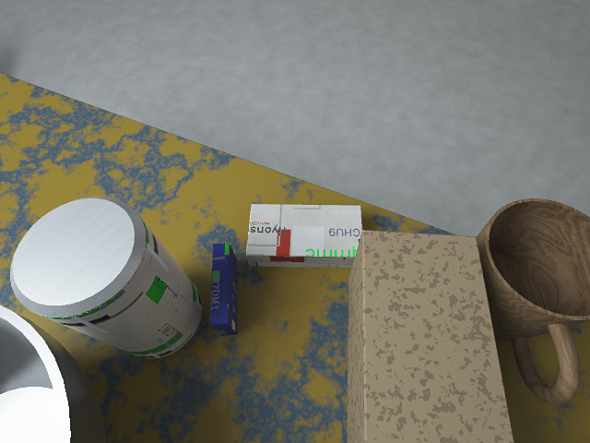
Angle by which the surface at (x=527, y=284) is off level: 0 deg
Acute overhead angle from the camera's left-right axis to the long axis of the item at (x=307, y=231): 2 deg
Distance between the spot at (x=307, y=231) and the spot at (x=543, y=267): 181 millimeters
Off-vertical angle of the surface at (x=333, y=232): 90 deg
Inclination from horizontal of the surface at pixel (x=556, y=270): 87 deg
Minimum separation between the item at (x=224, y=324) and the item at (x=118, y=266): 14 millimeters
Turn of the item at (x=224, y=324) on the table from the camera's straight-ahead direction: 2 deg
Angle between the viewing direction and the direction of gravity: 30 deg
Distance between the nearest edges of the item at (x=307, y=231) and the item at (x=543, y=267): 69 millimeters
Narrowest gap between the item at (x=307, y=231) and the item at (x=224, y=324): 10 millimeters
